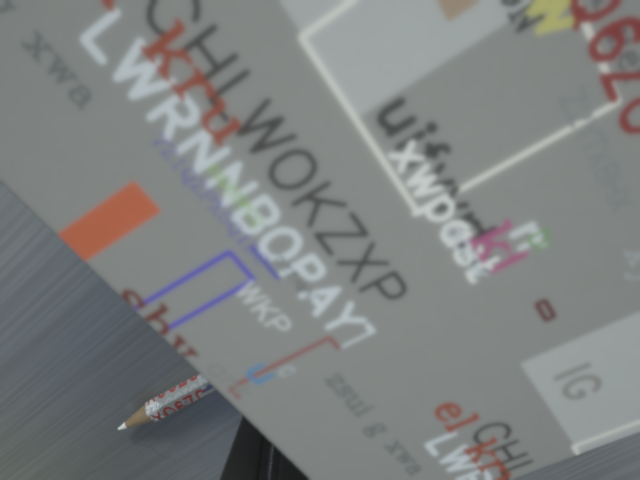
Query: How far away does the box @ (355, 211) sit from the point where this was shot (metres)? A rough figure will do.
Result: It's about 0.05 m away.
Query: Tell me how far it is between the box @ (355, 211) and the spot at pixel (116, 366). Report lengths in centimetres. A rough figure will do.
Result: Best guess: 14 cm.
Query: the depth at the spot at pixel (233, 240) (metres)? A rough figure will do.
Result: 0.05 m.
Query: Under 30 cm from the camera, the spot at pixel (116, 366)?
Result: Yes
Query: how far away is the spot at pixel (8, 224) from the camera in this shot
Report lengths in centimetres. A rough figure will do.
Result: The camera is 14 cm from the spot at pixel (8, 224).
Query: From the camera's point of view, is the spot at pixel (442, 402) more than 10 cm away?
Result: No
